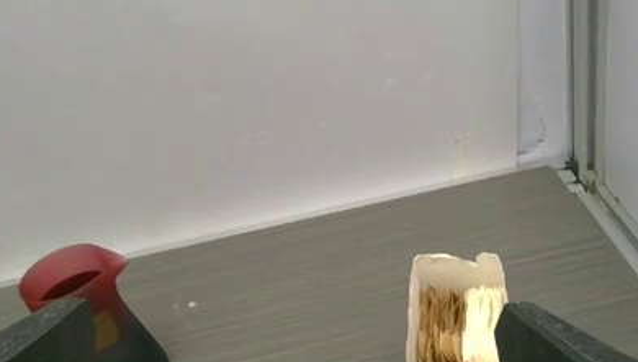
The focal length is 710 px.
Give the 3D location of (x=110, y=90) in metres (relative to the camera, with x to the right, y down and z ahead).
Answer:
(-0.211, -0.090, 0.720)

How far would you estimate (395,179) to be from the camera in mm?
794

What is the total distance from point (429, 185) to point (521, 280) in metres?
0.201

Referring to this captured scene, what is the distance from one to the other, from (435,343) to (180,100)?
41.8 centimetres

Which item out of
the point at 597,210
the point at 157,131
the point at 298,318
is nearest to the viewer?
the point at 298,318

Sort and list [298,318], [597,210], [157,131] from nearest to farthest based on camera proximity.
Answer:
[298,318]
[597,210]
[157,131]

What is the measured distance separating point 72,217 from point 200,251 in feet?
0.498

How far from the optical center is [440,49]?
0.730 metres

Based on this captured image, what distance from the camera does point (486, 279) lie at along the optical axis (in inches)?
17.70

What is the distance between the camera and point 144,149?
752mm

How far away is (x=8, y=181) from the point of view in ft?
2.478

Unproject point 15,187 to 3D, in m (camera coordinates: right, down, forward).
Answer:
(-0.329, 0.007, 0.760)

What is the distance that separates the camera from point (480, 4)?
2.332 ft

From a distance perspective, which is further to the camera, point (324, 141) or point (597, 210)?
point (324, 141)

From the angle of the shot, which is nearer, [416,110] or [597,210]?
[597,210]

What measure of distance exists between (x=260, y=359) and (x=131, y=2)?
0.356 metres

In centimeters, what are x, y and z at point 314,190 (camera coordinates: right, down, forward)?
(-0.5, 1.2, 79.2)

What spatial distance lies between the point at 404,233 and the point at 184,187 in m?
0.247

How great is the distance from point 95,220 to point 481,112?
44.0 centimetres

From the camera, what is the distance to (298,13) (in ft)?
2.296

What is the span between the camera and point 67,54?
2.291 feet

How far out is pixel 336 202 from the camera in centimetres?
79.7
